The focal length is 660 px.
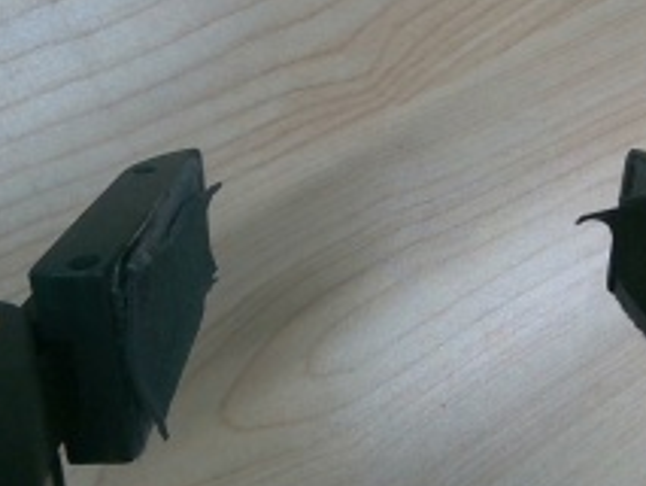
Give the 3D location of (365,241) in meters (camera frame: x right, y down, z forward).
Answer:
(0.010, -0.001, 0.156)

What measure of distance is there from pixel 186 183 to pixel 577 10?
0.412ft

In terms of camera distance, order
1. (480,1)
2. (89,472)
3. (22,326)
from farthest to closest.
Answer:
(480,1), (89,472), (22,326)

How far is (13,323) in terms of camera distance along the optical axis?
7.6cm

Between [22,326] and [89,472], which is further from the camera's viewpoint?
[89,472]

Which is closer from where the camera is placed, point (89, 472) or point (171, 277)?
point (171, 277)

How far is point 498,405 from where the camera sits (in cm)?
15.9

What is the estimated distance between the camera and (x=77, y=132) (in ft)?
0.480

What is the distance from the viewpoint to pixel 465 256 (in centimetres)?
16.0

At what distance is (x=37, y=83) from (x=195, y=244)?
0.227 feet

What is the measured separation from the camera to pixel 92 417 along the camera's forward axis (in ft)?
0.264

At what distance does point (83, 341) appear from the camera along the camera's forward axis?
0.077m

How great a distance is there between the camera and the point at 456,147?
162 millimetres

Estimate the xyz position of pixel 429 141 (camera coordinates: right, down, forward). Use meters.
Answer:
(0.026, -0.025, 0.161)

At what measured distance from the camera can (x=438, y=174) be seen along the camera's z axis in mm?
161

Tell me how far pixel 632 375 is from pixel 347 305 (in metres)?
0.077

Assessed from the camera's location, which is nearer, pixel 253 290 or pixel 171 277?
pixel 171 277

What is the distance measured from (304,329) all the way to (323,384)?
1.3cm

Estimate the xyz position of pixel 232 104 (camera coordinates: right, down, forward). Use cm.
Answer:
(-2.1, -3.2, 15.3)

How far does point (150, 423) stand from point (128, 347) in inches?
0.48

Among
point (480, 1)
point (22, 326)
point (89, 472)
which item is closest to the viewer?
point (22, 326)

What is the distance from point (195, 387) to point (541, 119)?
10.7 cm

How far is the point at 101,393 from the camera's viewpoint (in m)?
0.079
